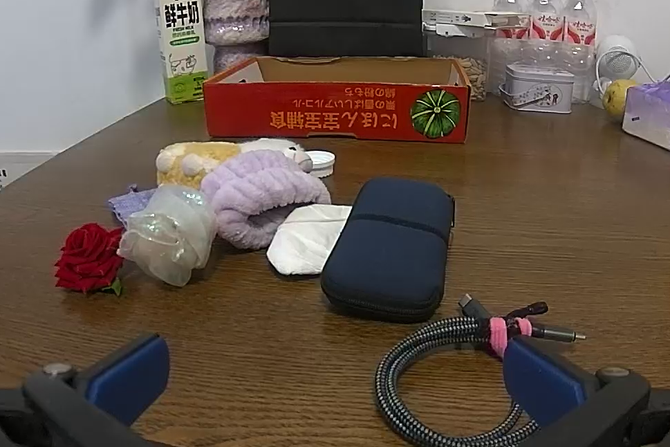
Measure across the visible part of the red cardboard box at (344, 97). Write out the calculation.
Real span ≈ 32.5 cm
Edges: (204, 94), (469, 101)
Apparent span = √((469 − 204)² + (101 − 94)²) = 265 px
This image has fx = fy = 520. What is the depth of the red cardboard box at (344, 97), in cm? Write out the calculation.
Depth = focal length × real span ÷ apparent span = 520 × 32.5 ÷ 265 = 63.8 cm
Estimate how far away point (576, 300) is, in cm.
31.6
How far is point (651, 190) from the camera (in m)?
0.48
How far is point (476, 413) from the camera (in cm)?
23.3
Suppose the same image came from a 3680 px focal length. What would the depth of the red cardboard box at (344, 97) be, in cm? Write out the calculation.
Depth = focal length × real span ÷ apparent span = 3680 × 32.5 ÷ 265 = 451.3 cm
